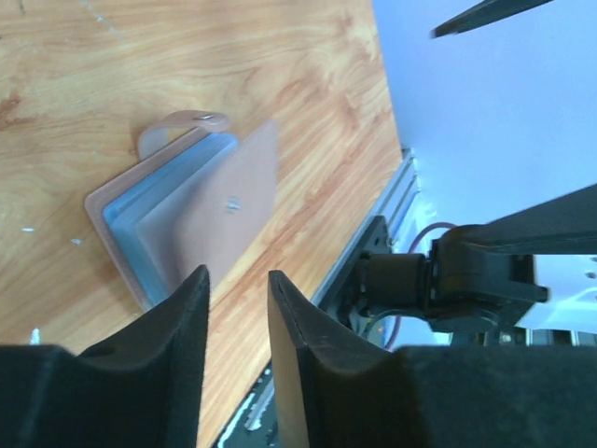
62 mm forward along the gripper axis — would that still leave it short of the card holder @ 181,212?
no
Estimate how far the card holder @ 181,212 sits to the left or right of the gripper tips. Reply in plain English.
Something like 29 mm left.
